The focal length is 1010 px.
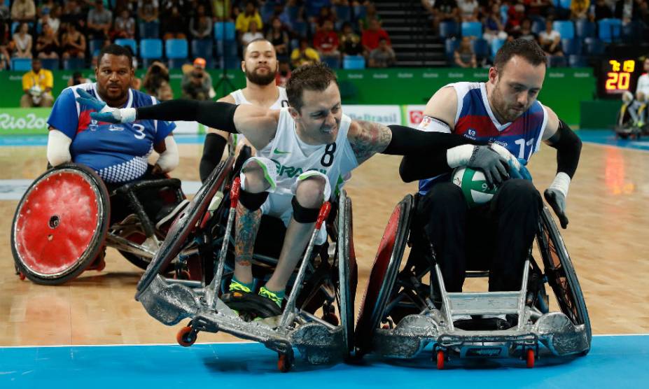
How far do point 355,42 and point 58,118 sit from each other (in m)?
17.5

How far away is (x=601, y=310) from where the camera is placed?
5746mm

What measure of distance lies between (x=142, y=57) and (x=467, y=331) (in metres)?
19.3

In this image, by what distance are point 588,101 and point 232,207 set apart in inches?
805

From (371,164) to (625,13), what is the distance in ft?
43.0

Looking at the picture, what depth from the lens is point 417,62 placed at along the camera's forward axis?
970 inches

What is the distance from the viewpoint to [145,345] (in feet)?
16.0

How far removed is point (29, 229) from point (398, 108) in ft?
49.3

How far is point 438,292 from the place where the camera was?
4.45 meters

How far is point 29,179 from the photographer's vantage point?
12.6 m

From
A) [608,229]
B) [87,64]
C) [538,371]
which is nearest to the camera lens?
[538,371]

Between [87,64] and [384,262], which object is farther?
[87,64]

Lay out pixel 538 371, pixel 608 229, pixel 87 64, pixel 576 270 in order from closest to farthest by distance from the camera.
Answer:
pixel 538 371, pixel 576 270, pixel 608 229, pixel 87 64

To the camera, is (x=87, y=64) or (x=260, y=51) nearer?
(x=260, y=51)

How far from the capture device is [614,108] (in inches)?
928

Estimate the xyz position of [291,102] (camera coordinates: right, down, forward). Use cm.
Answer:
(-15, -41, 447)

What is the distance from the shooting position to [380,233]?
870 cm

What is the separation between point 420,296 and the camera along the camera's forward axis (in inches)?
180

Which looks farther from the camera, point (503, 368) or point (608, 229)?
point (608, 229)

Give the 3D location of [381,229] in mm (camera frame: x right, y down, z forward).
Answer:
(498, 311, 8883)

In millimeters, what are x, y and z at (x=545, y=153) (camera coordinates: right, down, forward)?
(3799, -703, 17359)

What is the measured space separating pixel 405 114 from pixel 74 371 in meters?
17.1

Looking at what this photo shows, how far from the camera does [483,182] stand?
4.49m
